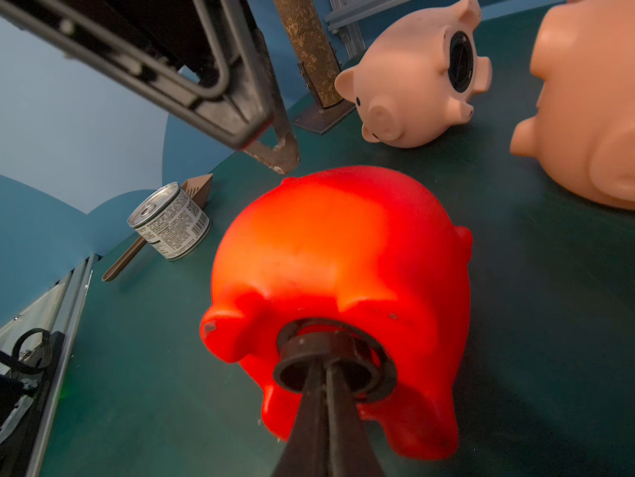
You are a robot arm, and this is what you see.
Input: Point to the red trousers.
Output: red trousers not found
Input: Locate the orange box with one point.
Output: no orange box visible
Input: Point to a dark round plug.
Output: (376, 372)
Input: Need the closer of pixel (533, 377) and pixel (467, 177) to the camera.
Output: pixel (533, 377)
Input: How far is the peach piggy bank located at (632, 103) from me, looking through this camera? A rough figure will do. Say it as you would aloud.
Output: eleven centimetres
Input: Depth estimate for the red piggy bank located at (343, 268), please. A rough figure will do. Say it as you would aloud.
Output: eight centimetres
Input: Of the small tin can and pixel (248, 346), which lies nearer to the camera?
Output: pixel (248, 346)
